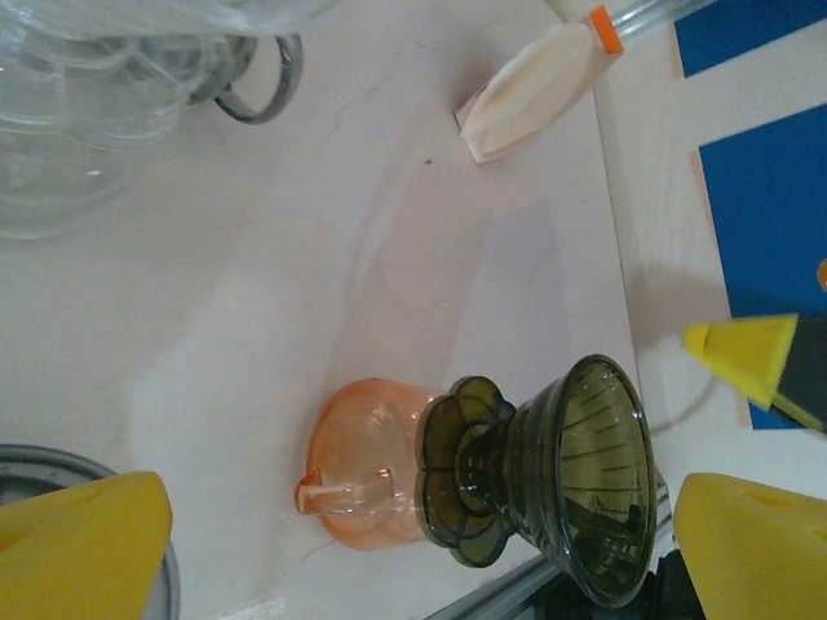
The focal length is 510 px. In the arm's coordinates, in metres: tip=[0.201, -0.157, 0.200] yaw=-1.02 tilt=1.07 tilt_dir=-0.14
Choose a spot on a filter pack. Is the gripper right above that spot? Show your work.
Filter pack: pixel (530, 91)
Where the gripper would land: (86, 481)
Offset right in the picture ~ 0.282 m
Offset up in the picture ~ 0.330 m
Picture right, in the arm's axes = (cos(yaw), sin(yaw)) = (cos(-1.02), sin(-1.02)) = (0.523, -0.852)
Picture up, in the arm's axes = (-sin(yaw), cos(yaw)) = (0.852, 0.523)
Move = offset right * picture right + offset up * picture up = 0.282 * (0.523, -0.852) + 0.330 * (0.852, 0.523) = (0.429, -0.068) m
Goal = tip + move = (0.201, -0.157) + (0.429, -0.068) = (0.630, -0.225) m
Length of the move = sqrt(0.429**2 + (-0.068)**2) = 0.434 m
Lined up (within 0.02 m)? 0.434 >= 0.02, so no
